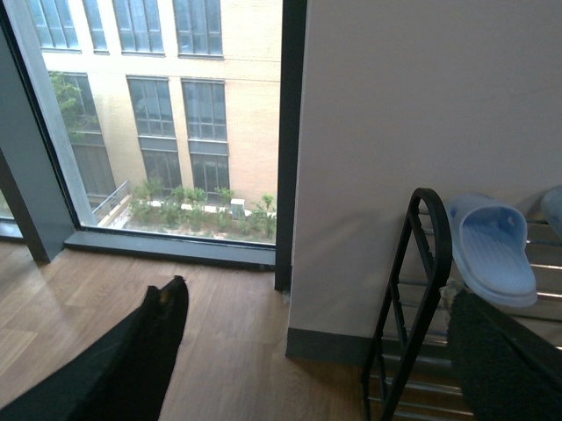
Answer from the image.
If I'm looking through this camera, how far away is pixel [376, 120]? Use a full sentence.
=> Pixel [376, 120] has a depth from the camera of 48.4 centimeters.
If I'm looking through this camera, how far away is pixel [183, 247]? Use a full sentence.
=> Pixel [183, 247] has a depth from the camera of 111.3 centimeters.
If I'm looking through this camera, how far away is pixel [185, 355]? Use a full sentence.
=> Pixel [185, 355] has a depth from the camera of 83.6 centimeters.
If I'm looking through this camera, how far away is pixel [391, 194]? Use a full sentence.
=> Pixel [391, 194] has a depth from the camera of 54.7 centimeters.
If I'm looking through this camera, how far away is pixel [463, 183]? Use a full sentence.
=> Pixel [463, 183] has a depth from the camera of 52.3 centimeters.
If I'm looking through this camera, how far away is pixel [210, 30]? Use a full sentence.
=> Pixel [210, 30] has a depth from the camera of 75.4 centimeters.
